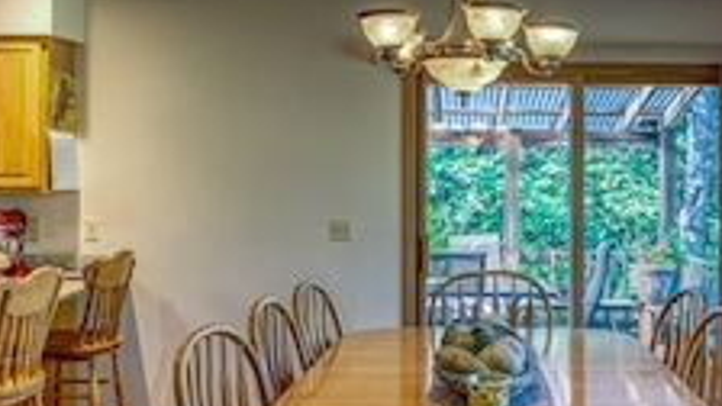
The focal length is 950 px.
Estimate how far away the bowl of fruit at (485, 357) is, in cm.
251.3
